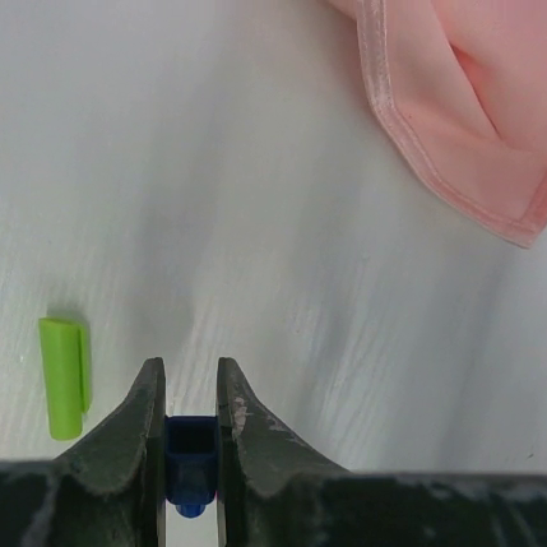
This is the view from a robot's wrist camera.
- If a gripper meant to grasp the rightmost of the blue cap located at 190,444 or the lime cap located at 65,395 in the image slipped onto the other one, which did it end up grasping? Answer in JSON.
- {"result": "the lime cap"}
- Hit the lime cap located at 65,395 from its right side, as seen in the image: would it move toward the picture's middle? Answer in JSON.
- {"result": "no"}
